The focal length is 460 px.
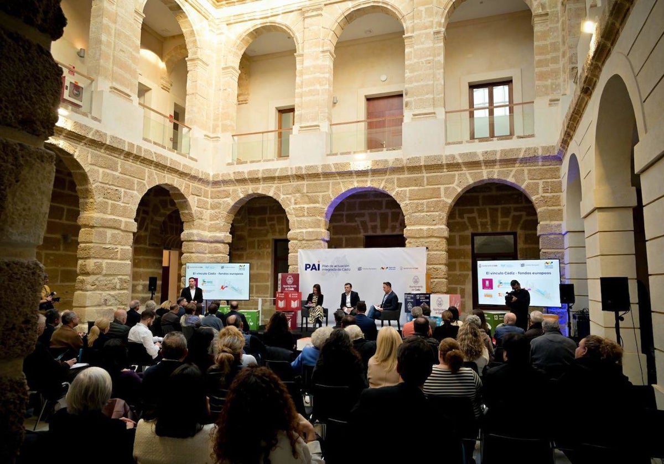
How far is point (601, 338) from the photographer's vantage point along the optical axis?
3.02m

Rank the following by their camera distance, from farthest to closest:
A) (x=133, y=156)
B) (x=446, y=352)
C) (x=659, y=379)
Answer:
(x=133, y=156), (x=659, y=379), (x=446, y=352)

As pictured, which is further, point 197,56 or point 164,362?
point 197,56

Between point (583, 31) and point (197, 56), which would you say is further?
point (197, 56)

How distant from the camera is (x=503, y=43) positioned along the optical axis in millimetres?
10688

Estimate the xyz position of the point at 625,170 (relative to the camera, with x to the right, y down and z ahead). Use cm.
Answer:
(319, -67, 496)

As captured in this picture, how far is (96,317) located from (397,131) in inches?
268

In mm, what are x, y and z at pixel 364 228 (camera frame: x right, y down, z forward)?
(857, -94, 11867)

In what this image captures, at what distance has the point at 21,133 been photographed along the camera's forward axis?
39.6 inches

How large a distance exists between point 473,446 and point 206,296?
7794 mm

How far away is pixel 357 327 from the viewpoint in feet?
13.0

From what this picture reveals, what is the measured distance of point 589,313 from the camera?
6.62 m

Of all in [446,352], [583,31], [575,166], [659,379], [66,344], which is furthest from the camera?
[575,166]

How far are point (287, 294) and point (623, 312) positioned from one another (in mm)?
5993

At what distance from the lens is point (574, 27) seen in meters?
7.36

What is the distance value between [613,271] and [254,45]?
10.6 m

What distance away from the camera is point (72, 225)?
979 cm

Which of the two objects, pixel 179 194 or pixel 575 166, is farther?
pixel 179 194

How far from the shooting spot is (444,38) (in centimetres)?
945

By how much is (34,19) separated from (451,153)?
8.70 m

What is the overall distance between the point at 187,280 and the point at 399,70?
23.7ft

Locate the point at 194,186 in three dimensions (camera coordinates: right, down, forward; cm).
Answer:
(-312, -102, 1036)

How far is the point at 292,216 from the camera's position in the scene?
33.2 feet
